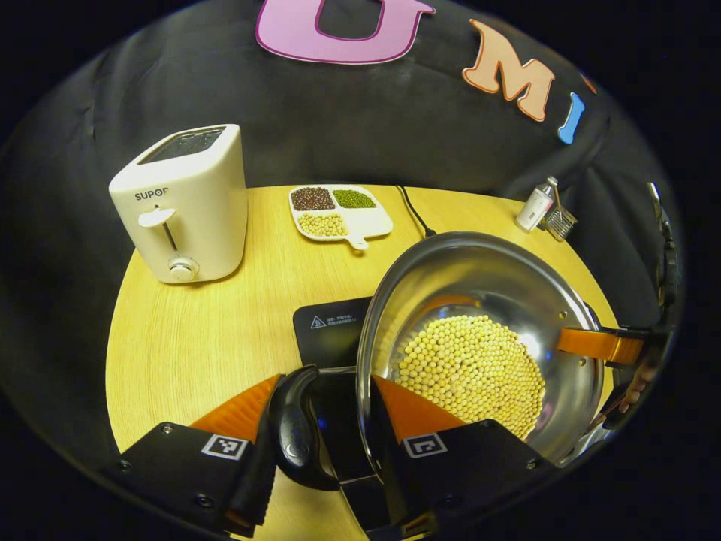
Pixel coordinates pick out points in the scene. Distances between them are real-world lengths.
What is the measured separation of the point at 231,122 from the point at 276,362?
1.360 feet

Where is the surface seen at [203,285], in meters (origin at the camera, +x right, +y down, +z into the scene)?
(-0.176, 0.020, 0.229)

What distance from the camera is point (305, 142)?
0.366 metres

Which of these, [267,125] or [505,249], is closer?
[505,249]

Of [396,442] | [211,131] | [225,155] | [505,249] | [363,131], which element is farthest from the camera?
[363,131]

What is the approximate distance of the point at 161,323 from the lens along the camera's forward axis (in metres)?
0.183

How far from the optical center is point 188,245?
182 millimetres

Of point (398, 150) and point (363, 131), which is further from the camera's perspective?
point (398, 150)

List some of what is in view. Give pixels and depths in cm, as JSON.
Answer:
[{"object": "induction cooktop", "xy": [328, 331], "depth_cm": 18.7}, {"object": "pot", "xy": [482, 301], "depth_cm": 22.5}, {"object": "toaster", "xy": [183, 203], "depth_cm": 15.1}]

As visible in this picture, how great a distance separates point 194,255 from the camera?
0.636ft

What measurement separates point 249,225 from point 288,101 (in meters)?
0.251

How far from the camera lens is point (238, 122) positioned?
29.2 centimetres

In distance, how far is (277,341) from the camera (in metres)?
0.212

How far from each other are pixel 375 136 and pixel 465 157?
0.235 m

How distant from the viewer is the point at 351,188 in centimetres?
41.2

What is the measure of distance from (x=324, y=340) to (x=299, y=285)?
0.102m

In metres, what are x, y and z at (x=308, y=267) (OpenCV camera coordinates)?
(-0.063, -0.005, 0.285)

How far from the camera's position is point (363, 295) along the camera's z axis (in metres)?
0.275
